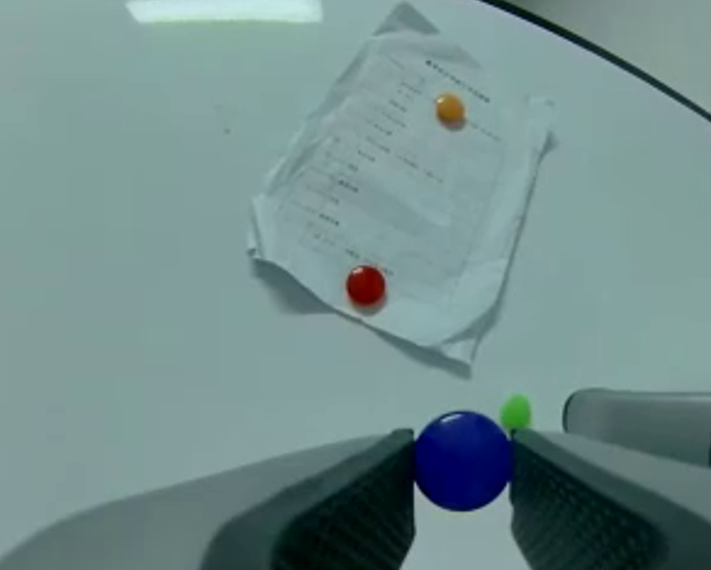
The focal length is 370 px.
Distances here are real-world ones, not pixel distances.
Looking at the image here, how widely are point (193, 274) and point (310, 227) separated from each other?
9.1 cm

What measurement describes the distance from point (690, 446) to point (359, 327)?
223mm

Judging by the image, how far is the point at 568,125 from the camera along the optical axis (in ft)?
1.12

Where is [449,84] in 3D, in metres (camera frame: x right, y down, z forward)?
(0.086, -0.201, 0.325)

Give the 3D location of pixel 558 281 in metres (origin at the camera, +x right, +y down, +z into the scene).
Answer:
(0.189, -0.001, 0.309)

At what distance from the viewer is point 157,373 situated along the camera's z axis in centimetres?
25.4

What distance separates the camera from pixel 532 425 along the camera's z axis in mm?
284

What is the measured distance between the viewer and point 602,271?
319 millimetres

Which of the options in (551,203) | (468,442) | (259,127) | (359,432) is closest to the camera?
(468,442)

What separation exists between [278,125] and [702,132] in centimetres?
64.6

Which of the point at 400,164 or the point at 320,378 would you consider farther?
the point at 400,164

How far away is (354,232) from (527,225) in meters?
0.16

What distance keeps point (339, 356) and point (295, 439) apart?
0.07 m

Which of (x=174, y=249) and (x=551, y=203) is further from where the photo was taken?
(x=551, y=203)

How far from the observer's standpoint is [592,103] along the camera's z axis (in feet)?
1.17

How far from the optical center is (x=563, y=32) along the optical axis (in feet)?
1.22

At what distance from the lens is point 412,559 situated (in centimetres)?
25.4

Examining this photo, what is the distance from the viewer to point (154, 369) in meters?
0.26

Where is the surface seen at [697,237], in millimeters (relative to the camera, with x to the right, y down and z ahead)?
(453, -56, 353)

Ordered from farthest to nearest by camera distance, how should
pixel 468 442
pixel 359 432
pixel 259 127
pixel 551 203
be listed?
pixel 551 203, pixel 259 127, pixel 359 432, pixel 468 442

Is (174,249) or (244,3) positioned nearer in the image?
(174,249)

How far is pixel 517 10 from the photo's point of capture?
363 mm

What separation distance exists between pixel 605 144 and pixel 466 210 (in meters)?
0.23
